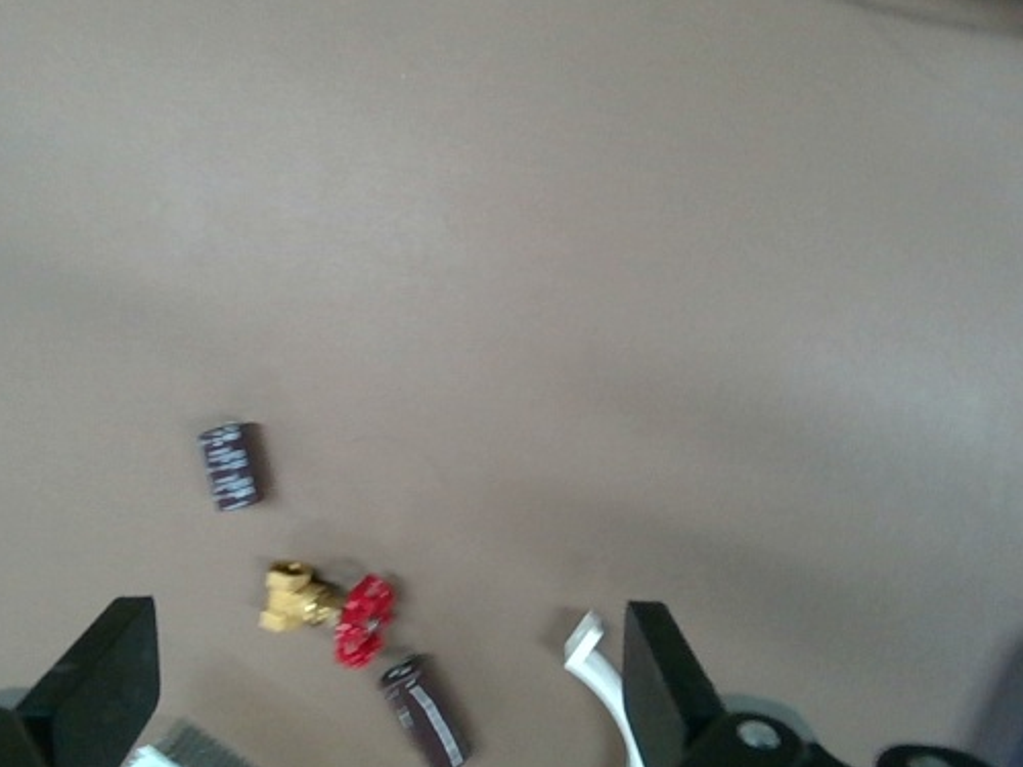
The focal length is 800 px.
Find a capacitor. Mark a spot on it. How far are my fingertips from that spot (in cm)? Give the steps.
Where the fingertips would meet: pixel (390, 643), depth ~ 16.4 cm
Capacitor: pixel (232, 465), depth ~ 45.2 cm
Ahead = object depth - fingertip depth = 45.2 - 16.4 = 28.8 cm
Right of the fingertips ~ -10.8 cm
Down from the fingertips ~ 0.7 cm
Total distance = sqrt(ahead**2 + right**2 + down**2) = sqrt(28.8**2 + (-10.8)**2 + 0.7**2) = 30.8 cm
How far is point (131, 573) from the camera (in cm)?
48.9
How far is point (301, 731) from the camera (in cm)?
48.5
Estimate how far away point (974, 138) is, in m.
0.42
